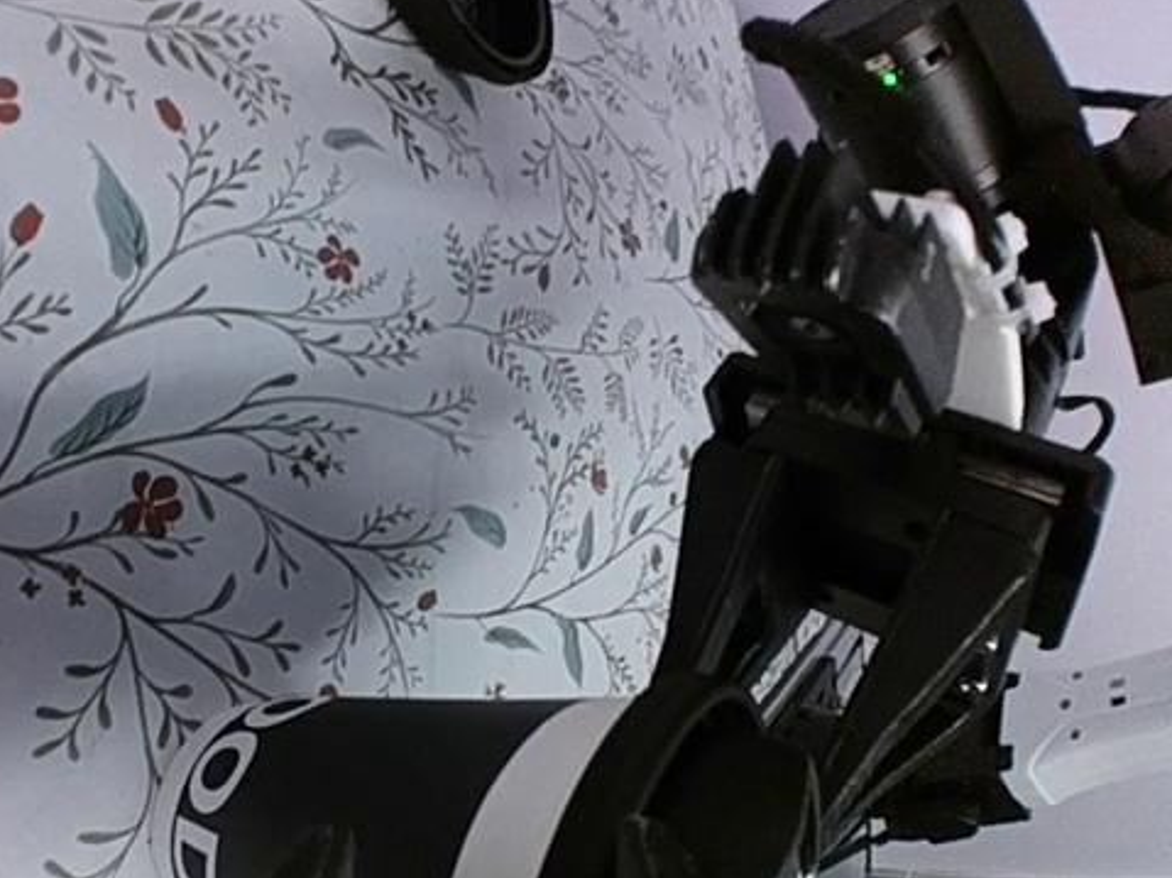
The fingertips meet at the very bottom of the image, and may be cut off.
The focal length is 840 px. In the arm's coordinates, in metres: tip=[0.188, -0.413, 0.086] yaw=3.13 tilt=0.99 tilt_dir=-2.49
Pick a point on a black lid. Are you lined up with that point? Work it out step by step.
Black lid: at (446, 1)
Spot straight below the gripper: (123, 721)
Offset right in the picture ≈ 0.086 m
Offset up in the picture ≈ 0.198 m
Picture right, in the arm's axes = (cos(yaw), sin(yaw)) = (cos(3.13), sin(3.13)) = (-1.000, 0.012)
Picture up, in the arm's axes = (-sin(yaw), cos(yaw)) = (-0.012, -1.000)
Move = offset right · picture right + offset up · picture up = 0.086 · (-1.000, 0.012) + 0.198 · (-0.012, -1.000) = (-0.088, -0.197) m
New position = tip + move = (0.188, -0.413) + (-0.088, -0.197) = (0.100, -0.610) m
Length of the move = √((-0.088)² + (-0.197)²) = 0.216 m
Lined up (within 0.02 m)? 0.216 ≥ 0.02, so no
